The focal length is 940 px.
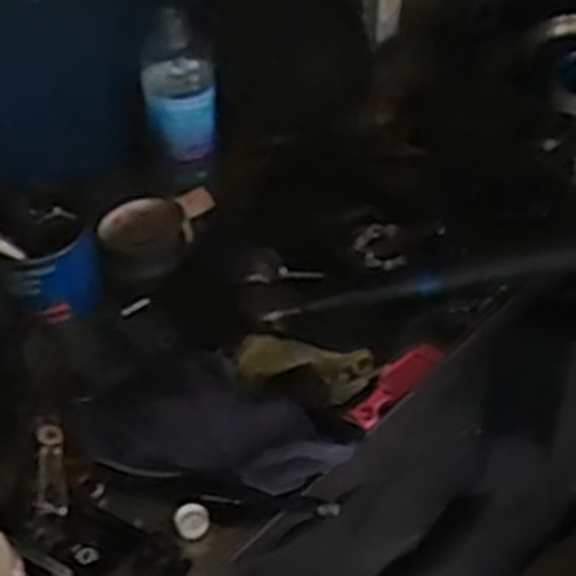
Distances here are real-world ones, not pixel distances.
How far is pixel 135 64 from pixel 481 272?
39.2 cm

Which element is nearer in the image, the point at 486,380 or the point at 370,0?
the point at 486,380

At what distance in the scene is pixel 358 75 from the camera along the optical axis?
1.084 m

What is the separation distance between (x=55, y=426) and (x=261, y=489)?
0.155 m

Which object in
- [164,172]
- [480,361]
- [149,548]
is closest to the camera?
[149,548]

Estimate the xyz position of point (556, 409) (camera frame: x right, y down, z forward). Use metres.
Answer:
(0.276, 0.126, 0.959)

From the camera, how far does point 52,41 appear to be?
0.859 m

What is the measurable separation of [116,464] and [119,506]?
37 millimetres

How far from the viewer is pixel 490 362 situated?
838 millimetres

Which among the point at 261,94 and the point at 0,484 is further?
the point at 261,94

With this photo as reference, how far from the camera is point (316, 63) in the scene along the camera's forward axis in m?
1.027

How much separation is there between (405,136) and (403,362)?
1.080 feet

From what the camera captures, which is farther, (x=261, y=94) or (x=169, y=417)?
(x=261, y=94)

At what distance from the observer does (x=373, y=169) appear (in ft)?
3.245

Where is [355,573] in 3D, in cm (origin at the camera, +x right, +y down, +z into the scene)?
(6.5, 27.7, 89.1)

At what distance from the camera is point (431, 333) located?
79.8 centimetres

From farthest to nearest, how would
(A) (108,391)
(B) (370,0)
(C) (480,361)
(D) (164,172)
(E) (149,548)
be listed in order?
(B) (370,0)
(D) (164,172)
(C) (480,361)
(A) (108,391)
(E) (149,548)

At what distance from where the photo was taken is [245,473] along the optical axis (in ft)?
2.190

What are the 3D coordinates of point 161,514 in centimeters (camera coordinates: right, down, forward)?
(-9.4, 16.8, 68.7)

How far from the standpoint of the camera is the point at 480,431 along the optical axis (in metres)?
0.931

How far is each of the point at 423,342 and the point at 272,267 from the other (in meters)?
0.147

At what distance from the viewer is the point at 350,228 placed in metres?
0.863

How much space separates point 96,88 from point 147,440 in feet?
1.244
